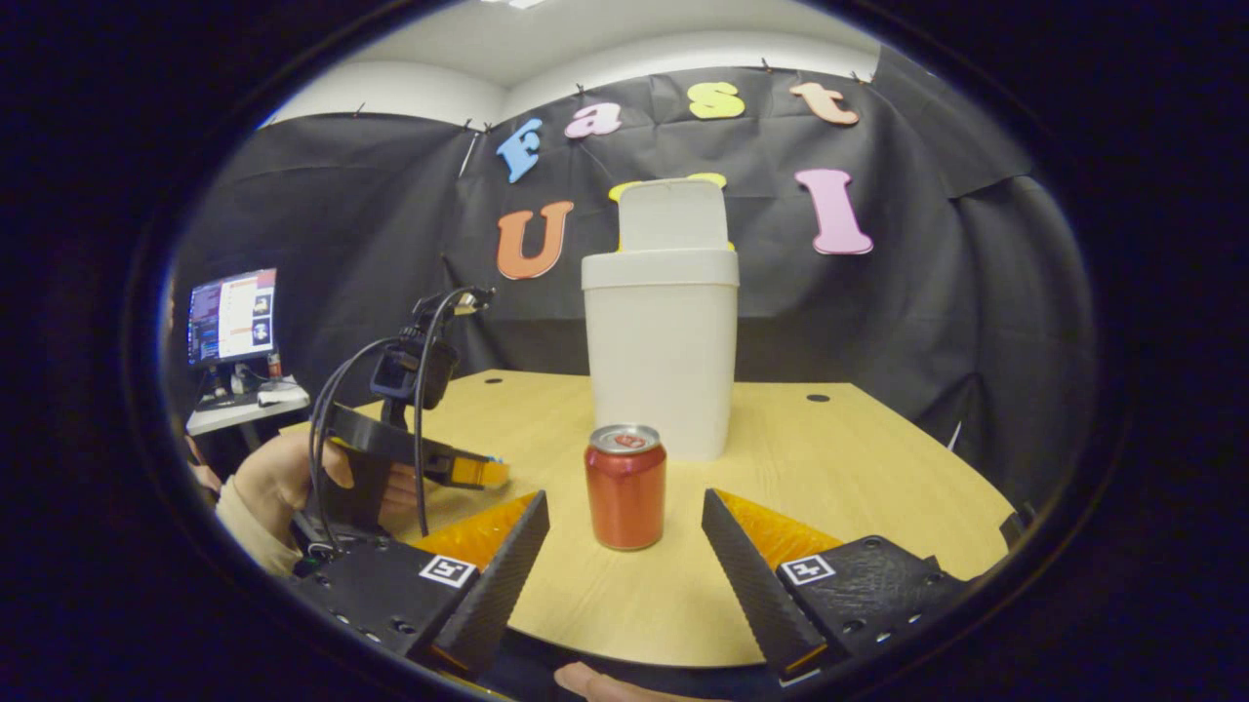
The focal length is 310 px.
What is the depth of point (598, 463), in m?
0.211
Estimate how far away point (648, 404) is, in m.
0.386
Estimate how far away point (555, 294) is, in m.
0.921
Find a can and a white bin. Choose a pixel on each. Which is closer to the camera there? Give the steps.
Can: pixel (626, 456), depth ≈ 20.8 cm
White bin: pixel (661, 289), depth ≈ 34.4 cm
Comparison: 20.8 < 34.4
Answer: can
